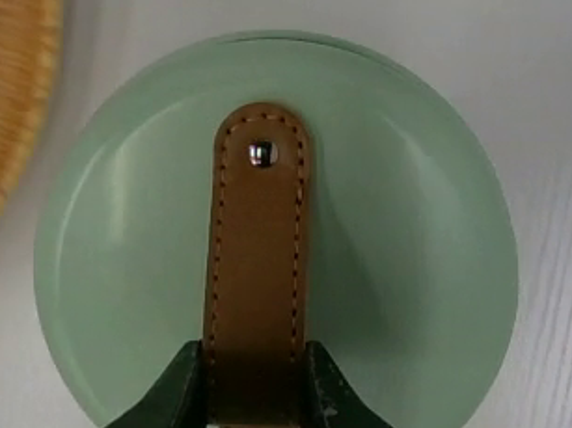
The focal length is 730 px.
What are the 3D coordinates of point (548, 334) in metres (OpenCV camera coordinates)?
(0.103, 0.047, 0.287)

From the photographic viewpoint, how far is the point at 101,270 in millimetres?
157

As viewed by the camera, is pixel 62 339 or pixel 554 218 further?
pixel 554 218

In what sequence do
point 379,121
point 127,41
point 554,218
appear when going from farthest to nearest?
point 127,41 > point 554,218 > point 379,121

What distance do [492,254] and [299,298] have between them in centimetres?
4.3

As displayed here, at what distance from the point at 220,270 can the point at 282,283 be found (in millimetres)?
12

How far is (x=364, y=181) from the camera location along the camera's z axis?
0.150 meters

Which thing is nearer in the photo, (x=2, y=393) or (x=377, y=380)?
(x=377, y=380)

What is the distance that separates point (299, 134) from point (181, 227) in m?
0.032

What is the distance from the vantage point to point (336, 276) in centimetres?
15.2

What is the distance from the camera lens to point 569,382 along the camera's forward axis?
0.936 feet

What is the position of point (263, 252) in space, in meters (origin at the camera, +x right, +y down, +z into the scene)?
(-0.004, 0.008, 0.141)

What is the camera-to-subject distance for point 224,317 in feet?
0.455

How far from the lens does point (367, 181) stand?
5.89 inches

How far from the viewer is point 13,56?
1.046 ft

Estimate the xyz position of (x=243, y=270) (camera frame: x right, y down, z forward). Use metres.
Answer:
(-0.008, 0.011, 0.141)

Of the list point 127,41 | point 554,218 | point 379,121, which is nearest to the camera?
point 379,121

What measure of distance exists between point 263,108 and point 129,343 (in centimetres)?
5.9

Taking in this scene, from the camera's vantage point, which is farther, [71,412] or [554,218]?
[71,412]

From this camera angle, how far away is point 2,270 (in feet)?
1.097

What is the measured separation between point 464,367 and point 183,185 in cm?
7.2

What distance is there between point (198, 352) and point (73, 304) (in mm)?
40

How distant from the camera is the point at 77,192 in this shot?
156mm
